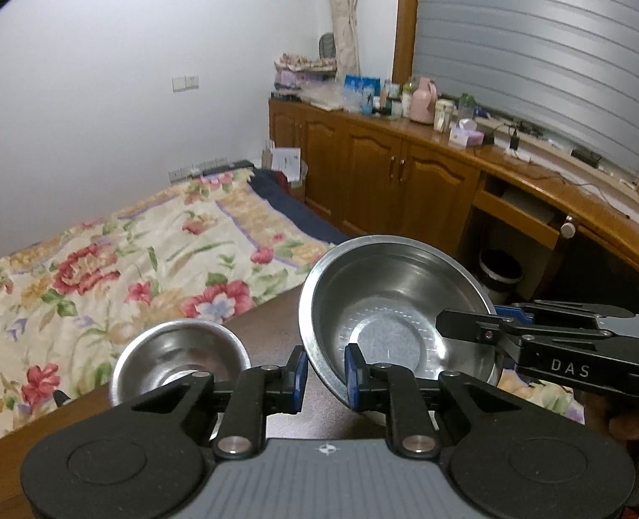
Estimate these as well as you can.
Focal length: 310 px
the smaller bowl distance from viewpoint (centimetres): 25.4
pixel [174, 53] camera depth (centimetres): 132.5
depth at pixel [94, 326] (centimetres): 59.1
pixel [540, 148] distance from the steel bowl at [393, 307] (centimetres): 131.4
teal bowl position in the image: Teal bowl not found
